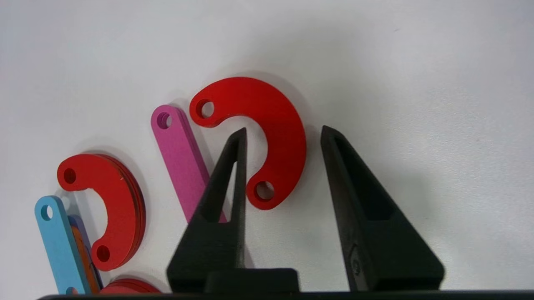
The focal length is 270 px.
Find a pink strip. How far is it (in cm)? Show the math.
Pixel: (175, 138)
Edges: (166, 167), (200, 154)
Size in pixels = sqrt((200 - 166)**2 + (167 - 154)**2) = 36 px
Real size ~ 1.9 cm
Distance = focal length * real size / size in pixels = 270 * 1.9 / 36 = 14.2 cm
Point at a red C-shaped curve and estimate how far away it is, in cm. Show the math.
Pixel: (88, 171)
Edges: (85, 154), (130, 257)
Size in pixels = sqrt((130 - 85)**2 + (257 - 154)**2) = 112 px
Real size ~ 6.3 cm
Distance = focal length * real size / size in pixels = 270 * 6.3 / 112 = 15.2 cm
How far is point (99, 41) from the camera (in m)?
0.156
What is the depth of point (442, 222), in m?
0.107
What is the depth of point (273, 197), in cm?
12.4
